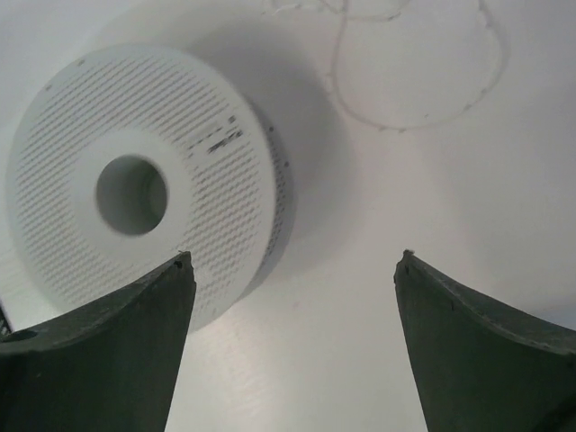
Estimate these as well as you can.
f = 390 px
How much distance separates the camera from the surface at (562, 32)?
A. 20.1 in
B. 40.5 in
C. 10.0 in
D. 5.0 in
C

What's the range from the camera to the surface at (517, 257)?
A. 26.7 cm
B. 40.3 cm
A

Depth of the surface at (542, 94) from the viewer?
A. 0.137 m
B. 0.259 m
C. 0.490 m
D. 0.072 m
B

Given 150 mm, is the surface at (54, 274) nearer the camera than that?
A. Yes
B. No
B

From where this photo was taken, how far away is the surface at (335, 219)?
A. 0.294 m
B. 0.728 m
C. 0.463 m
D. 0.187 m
A

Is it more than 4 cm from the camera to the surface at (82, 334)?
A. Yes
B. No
A

